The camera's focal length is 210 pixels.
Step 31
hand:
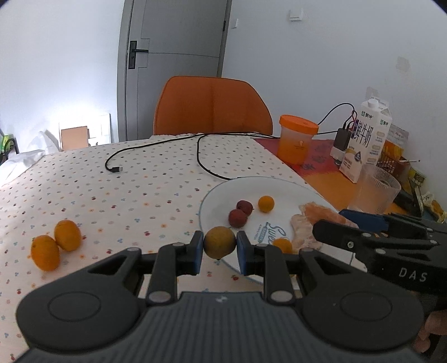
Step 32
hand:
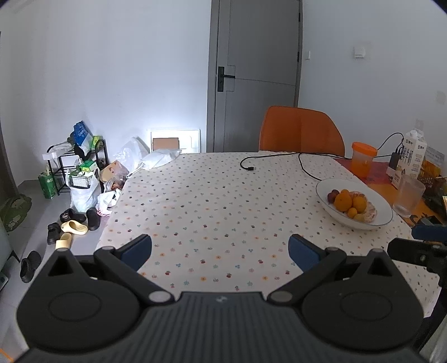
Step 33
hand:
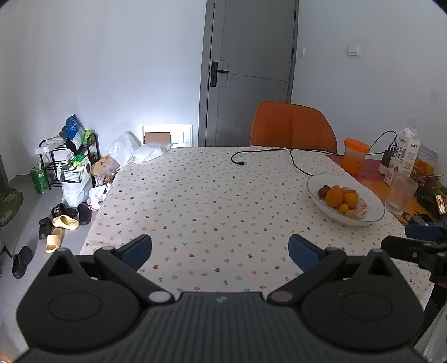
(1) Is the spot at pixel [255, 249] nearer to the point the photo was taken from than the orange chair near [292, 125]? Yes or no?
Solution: yes
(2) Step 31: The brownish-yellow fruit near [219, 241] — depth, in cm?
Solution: 13.3
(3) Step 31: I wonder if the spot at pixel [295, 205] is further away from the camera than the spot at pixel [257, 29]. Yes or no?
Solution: no
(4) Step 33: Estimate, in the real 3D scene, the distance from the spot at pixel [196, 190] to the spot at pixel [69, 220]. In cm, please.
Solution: 143.5
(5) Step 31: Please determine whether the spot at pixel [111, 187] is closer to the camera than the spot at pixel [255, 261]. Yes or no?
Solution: no
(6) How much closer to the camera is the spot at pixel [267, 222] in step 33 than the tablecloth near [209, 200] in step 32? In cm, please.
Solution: 7.3
